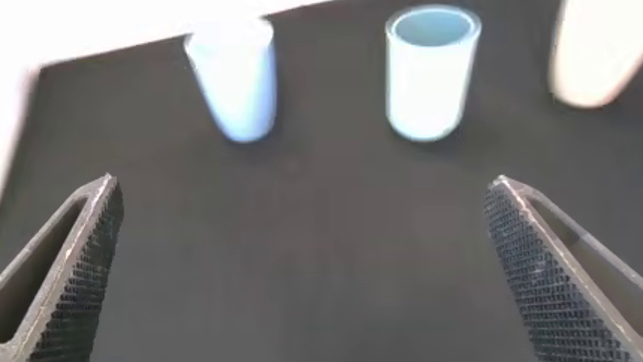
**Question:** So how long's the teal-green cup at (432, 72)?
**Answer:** Around 4.6 inches

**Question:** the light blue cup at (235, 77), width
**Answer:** Around 2.9 inches

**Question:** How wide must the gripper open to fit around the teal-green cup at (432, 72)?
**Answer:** Around 2.8 inches

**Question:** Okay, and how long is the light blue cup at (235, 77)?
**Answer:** Around 4.6 inches

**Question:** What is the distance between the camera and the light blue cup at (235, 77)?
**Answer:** Around 17.1 inches

